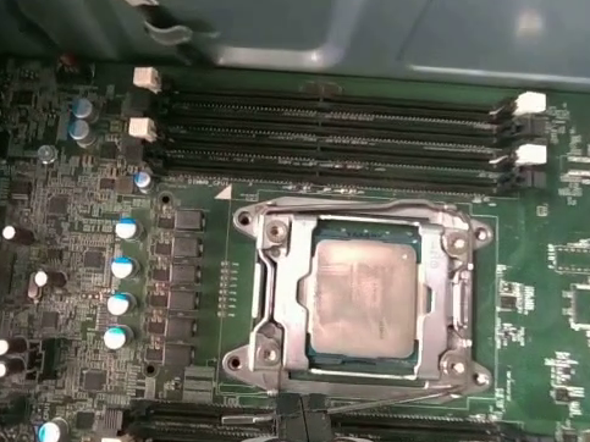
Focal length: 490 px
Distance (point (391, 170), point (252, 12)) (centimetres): 8.0
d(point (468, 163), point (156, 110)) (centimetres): 12.3
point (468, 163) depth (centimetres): 19.6
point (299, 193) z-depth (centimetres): 19.4
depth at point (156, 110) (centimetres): 18.1
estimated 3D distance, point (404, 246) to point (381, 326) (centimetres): 3.1
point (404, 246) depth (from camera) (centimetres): 18.6
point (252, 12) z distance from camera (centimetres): 17.1
